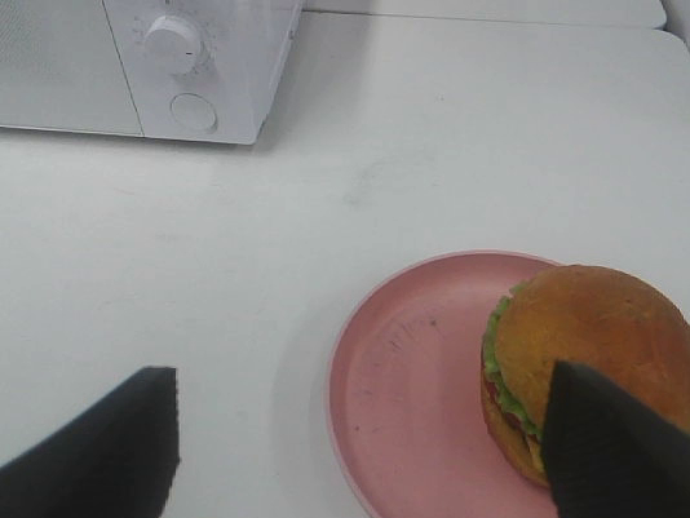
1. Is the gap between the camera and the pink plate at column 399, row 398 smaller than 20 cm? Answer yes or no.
no
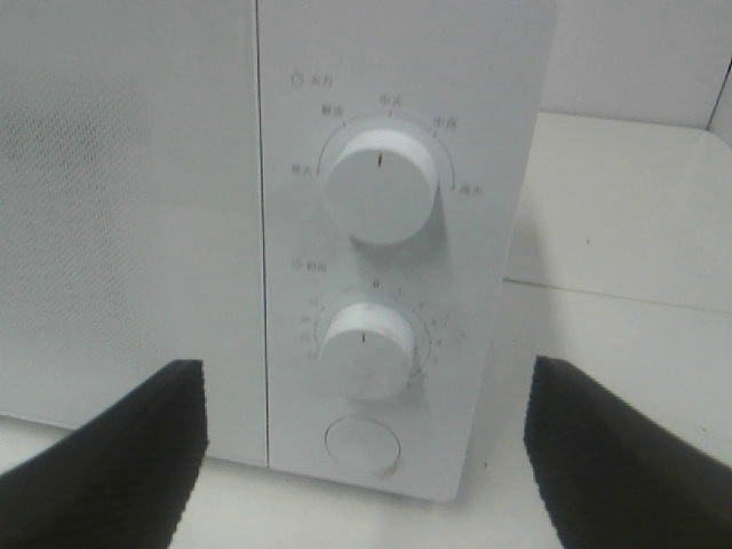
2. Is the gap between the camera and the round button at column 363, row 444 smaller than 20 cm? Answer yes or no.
no
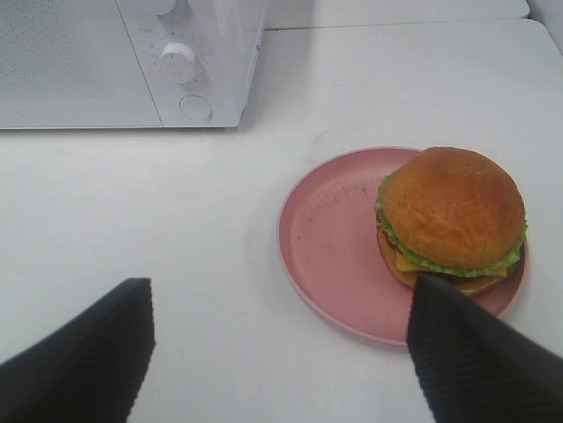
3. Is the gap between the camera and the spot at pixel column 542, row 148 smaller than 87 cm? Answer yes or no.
yes
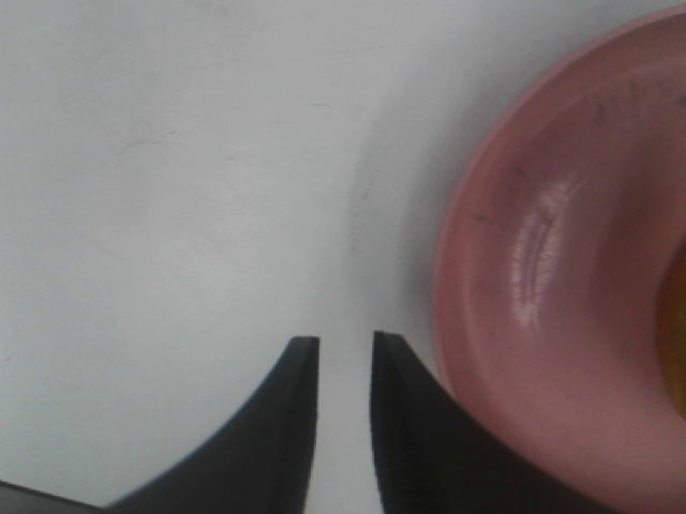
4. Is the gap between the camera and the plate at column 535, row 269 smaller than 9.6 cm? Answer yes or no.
no
